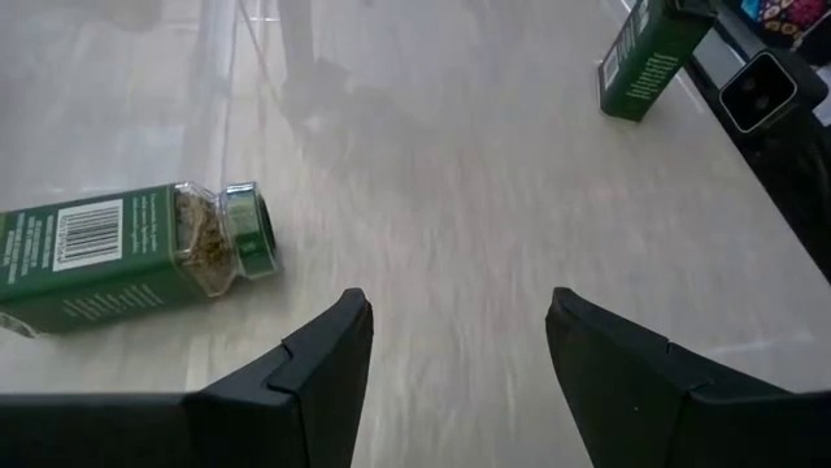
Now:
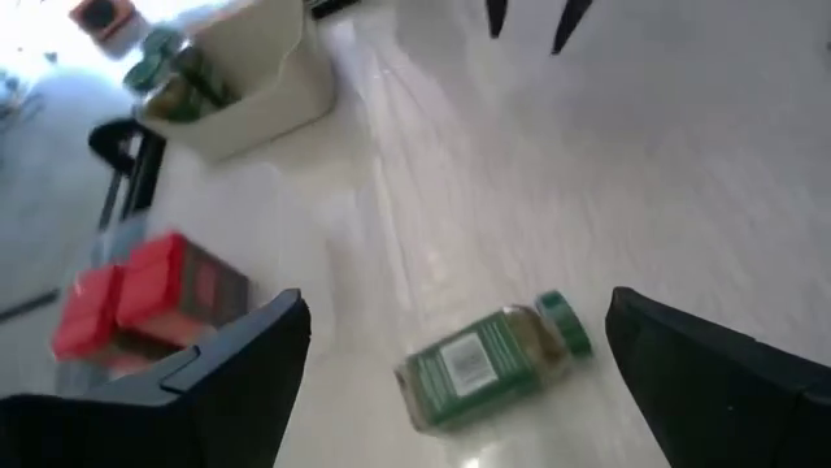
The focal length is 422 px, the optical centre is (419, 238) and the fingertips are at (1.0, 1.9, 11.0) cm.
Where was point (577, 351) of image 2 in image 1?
[248, 256]
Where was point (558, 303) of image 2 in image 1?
[246, 198]
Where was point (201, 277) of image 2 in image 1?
out of view
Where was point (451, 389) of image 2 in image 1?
[46, 260]
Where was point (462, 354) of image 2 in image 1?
[88, 221]
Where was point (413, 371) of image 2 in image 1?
[1, 228]
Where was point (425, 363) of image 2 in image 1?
[26, 221]
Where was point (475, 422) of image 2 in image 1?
[103, 327]
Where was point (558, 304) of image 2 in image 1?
[245, 199]
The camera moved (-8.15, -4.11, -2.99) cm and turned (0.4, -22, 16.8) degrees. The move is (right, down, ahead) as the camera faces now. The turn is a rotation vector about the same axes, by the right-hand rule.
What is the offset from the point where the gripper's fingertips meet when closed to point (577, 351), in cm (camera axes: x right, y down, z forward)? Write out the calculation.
Match in image 1: (248, 256)
Lens distortion: small
Without the rotation = (248, 256) rotated by (-0.4, 22, -16.8) degrees = (428, 280)
Parallax in x = 428 - 577 = -149 px
Pixels from centre = 428 - 419 = 9 px
Depth = (focal length * move right - pixels from centre * move ahead) / parallax = (422 * (-8.15) - 9 * (-2.99)) / (-149) = (-3439.3 - (-26.91)) / (-149) = -3412.39 / (-149) = 22.9 cm
Right of the camera = (x - centre x) * depth / focal length = (577 - 419) * 22.9 / 422 = 8.6 cm
Down from the camera = (y - centre y) * depth / focal length = (351 - 238) * 22.9 / 422 = 6.1 cm
From the fingertips = (right, down, depth) - fingertips = (8.6, 6.1, 22.9) - (1.0, 1.9, 11.0) = (7.6, 4.2, 11.9) cm
Would closing now pinch that exact spot? no
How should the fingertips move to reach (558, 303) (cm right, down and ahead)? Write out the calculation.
Match in image 1: (246, 198)
Lens distortion: small
Without the rotation = (246, 198) rotated by (-0.4, 22, -16.8) degrees = (411, 229)
Parallax in x = 411 - 558 = -147 px
Pixels from centre = 411 - 419 = -8 px
Depth = (focal length * move right - pixels from centre * move ahead) / parallax = (422 * (-8.15) - (-8) * (-2.99)) / (-147) = (-3439.3 - 23.92) / (-147) = -3463.22 / (-147) = 23.6 cm
Right of the camera = (x - centre x) * depth / focal length = (558 - 419) * 23.6 / 422 = 7.8 cm
Down from the camera = (y - centre y) * depth / focal length = (303 - 238) * 23.6 / 422 = 3.6 cm
From the fingertips = (right, down, depth) - fingertips = (7.8, 3.6, 23.6) - (1.0, 1.9, 11.0) = (6.8, 1.7, 12.6) cm
Would closing now pinch that exact spot? no
